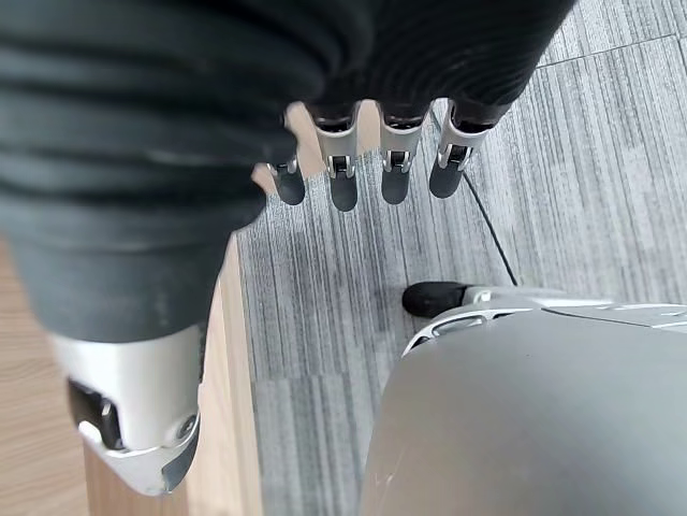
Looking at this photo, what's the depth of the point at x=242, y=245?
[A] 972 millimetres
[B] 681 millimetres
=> B
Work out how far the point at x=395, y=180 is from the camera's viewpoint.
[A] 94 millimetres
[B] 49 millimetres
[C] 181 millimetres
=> C
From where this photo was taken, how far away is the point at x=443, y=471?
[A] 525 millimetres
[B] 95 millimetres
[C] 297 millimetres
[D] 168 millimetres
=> B
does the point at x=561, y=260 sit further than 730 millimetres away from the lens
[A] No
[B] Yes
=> A
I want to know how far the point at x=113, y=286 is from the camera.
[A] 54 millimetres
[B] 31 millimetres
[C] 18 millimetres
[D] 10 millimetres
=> A
